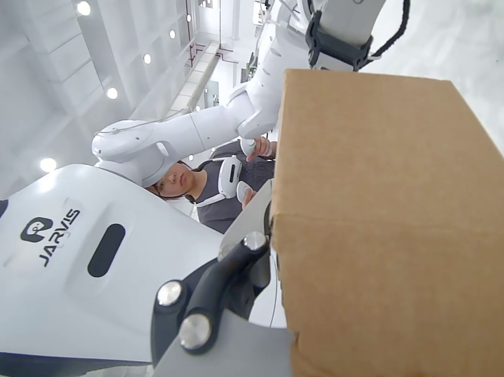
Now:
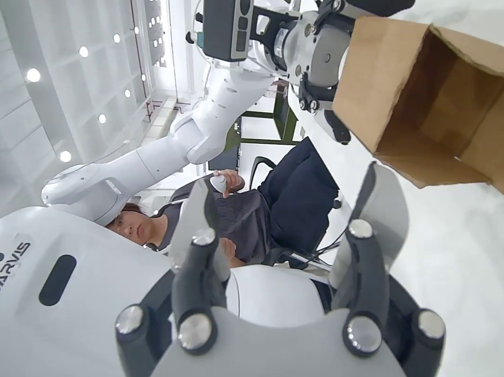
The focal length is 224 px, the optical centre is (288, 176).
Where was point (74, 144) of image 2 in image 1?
[121, 82]
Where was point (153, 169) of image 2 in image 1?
[204, 136]
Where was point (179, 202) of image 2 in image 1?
[220, 160]
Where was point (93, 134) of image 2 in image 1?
[138, 73]
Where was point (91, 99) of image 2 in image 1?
[138, 37]
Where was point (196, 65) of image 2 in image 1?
[242, 9]
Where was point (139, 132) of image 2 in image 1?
[181, 76]
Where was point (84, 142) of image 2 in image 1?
[130, 81]
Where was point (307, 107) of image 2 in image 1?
moved
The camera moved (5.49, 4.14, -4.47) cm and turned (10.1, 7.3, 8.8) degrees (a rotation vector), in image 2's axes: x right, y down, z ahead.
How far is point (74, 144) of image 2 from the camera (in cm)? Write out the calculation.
Same point in image 1: (121, 82)
Lens distortion: too large to triangulate
Depth by eye ≈ 434.2 cm
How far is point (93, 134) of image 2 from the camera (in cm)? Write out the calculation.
Same point in image 1: (138, 73)
Lens distortion: too large to triangulate
Depth by eye ≈ 480.5 cm
